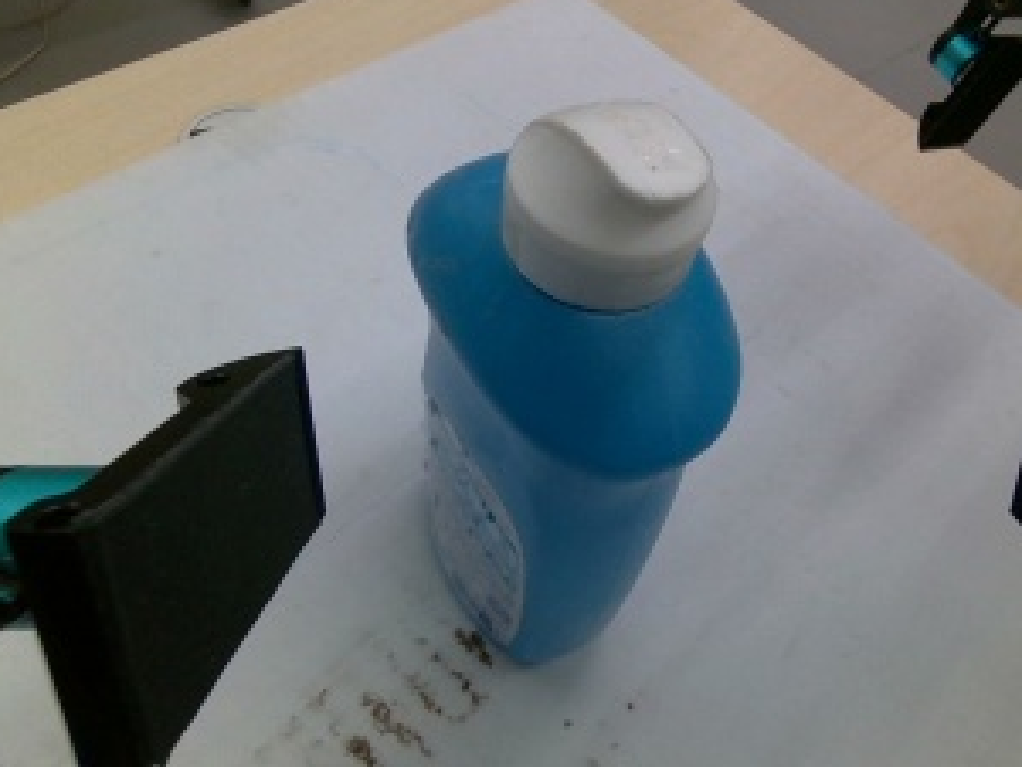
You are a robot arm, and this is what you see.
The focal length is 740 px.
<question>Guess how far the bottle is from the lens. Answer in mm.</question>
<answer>118</answer>
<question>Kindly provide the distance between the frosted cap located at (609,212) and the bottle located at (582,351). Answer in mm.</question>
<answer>25</answer>
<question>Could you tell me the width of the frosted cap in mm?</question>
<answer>31</answer>
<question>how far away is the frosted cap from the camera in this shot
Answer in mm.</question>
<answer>102</answer>
